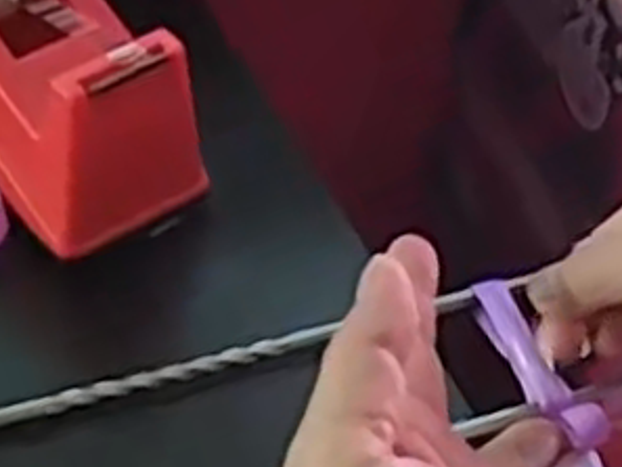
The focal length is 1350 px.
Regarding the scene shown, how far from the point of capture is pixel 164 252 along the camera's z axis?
1.533 feet

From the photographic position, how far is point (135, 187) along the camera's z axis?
425 millimetres

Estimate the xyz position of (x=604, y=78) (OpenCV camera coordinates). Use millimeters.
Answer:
(134, -71, 642)

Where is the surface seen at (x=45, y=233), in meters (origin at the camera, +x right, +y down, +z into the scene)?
(-0.086, 0.000, 0.430)

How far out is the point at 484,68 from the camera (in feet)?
2.535

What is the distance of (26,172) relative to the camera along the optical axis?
42.7 cm

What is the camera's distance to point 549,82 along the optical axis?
2.280ft

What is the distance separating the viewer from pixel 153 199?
432mm

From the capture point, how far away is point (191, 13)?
0.524m

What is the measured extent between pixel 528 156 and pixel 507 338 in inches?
12.40

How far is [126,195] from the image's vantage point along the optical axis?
0.425 meters

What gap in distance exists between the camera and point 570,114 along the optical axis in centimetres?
67.1

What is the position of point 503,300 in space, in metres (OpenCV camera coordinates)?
(0.060, 0.021, 0.433)

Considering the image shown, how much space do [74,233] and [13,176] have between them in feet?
0.101
